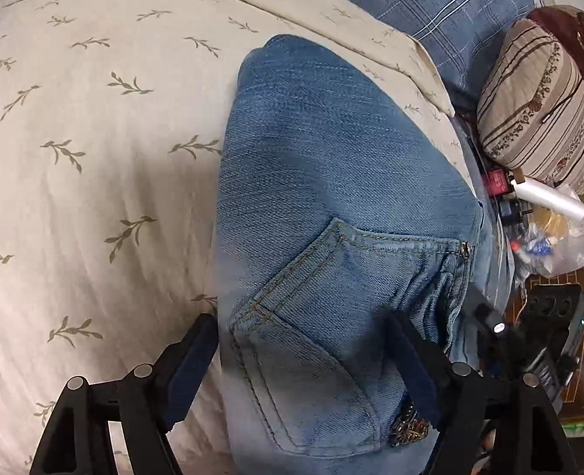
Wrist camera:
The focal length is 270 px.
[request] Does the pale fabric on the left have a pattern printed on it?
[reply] Yes, it does
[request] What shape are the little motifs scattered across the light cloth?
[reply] Small leafy sprigs
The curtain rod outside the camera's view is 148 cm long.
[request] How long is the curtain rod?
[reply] 148 cm
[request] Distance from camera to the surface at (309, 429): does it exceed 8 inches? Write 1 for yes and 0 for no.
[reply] 0
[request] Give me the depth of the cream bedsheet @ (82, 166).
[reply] 3.0 inches.
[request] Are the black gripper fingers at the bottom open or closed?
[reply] The gripper fingers are open, with a wide gap between them.
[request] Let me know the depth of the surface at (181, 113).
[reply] 4.0 inches.
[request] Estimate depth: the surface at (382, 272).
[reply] 4.4 inches.
